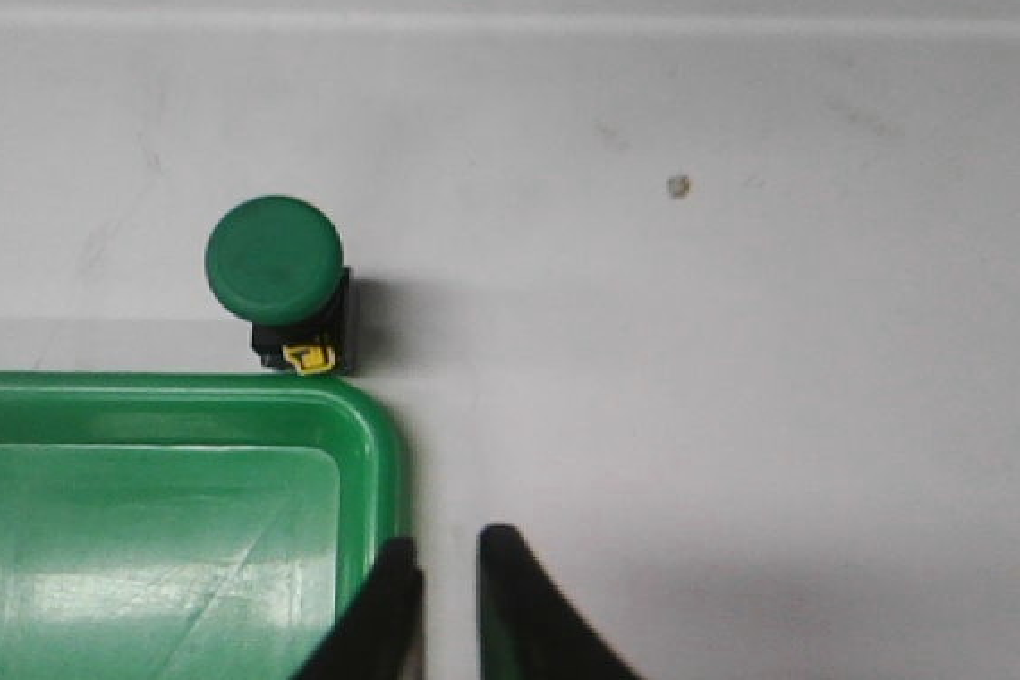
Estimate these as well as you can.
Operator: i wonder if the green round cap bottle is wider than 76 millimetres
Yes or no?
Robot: no
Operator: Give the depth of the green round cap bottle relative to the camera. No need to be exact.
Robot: 246 millimetres
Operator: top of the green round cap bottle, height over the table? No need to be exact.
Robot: 78 millimetres
